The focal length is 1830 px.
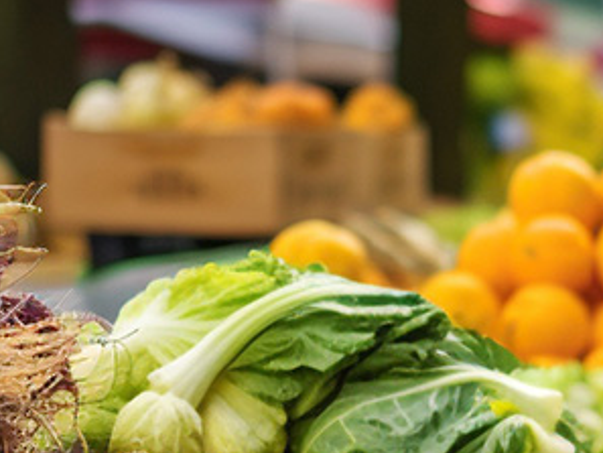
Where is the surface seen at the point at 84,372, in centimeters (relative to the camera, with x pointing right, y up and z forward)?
(-39, -27, 345)

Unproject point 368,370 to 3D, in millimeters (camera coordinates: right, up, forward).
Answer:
(124, -269, 3444)

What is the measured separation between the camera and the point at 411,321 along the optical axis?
11.5 feet

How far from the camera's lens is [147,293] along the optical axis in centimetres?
383

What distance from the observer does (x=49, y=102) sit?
7772 mm

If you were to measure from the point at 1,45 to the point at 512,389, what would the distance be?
448cm

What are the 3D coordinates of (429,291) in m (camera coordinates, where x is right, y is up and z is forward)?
(0.34, -0.17, 4.85)

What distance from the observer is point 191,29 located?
19083 mm

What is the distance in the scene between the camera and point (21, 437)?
286 centimetres

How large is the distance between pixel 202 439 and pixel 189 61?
17932 millimetres

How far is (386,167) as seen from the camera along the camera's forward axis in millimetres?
8250

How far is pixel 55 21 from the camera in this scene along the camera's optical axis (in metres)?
7.69

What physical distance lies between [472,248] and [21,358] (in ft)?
7.75

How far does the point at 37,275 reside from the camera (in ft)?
24.1

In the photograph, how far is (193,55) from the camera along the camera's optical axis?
20.1 m
